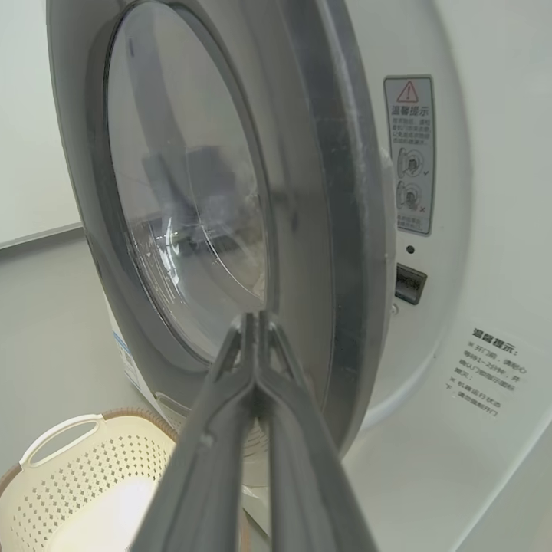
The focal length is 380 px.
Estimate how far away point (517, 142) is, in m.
0.146
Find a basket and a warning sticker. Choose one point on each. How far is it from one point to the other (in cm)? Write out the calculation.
Basket: pixel (70, 499), depth ≈ 52.9 cm
Warning sticker: pixel (408, 89), depth ≈ 18.1 cm
Difference in the image plane ≈ 52.3 cm
Depth difference = 52.9 - 18.1 = 34.8 cm
Distance = √(difference in the image plane² + depth difference²) = √(52.3² + 34.8²) = 62.8 cm
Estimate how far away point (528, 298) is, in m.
0.161
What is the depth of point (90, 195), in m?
0.447
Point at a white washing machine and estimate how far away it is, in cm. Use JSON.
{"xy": [356, 108], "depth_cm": 12.5}
